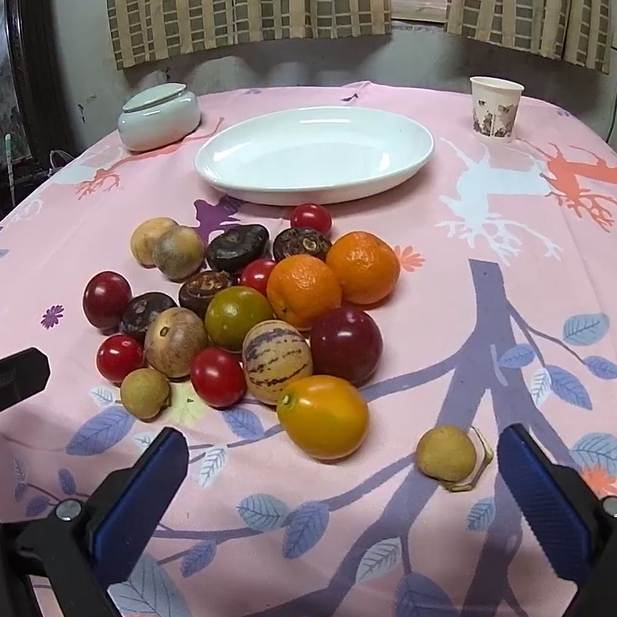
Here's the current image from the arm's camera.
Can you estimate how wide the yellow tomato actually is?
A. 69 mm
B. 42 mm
B
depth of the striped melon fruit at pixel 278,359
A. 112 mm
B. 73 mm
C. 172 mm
C
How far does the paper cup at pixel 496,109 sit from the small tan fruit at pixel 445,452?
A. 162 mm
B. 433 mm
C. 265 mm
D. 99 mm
B
